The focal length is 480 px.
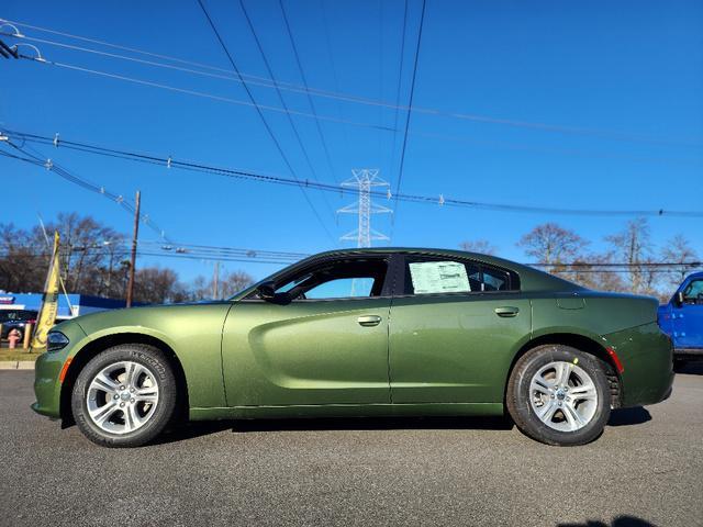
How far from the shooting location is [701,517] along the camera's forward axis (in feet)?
7.57

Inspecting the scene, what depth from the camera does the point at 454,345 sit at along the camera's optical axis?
352 centimetres

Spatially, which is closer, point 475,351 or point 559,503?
point 559,503

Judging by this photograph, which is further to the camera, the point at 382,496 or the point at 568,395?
the point at 568,395

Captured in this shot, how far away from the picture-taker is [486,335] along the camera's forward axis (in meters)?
3.54

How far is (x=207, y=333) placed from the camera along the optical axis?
3527 mm

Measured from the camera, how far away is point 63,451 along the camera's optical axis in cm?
335

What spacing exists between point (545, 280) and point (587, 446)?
1266mm

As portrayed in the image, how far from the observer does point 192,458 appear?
10.4 feet

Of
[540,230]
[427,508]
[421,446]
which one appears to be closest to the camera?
[427,508]

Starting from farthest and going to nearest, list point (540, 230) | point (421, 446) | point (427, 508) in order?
1. point (540, 230)
2. point (421, 446)
3. point (427, 508)

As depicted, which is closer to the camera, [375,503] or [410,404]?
[375,503]

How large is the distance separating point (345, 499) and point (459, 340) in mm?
1468

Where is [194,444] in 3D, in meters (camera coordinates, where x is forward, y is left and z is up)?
(3.51, 1.15, -1.33)

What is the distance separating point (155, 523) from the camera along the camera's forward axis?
7.37ft

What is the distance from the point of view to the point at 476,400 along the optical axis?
3520mm

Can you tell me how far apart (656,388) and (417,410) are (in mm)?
1806

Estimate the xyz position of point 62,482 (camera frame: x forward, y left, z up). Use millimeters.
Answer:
(2762, 1679, -1271)

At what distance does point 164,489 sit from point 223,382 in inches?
35.5

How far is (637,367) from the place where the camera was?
3559 mm

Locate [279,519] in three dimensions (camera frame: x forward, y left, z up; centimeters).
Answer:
(229, 35, -124)

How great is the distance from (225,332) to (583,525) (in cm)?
250

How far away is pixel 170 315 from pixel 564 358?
2971 mm
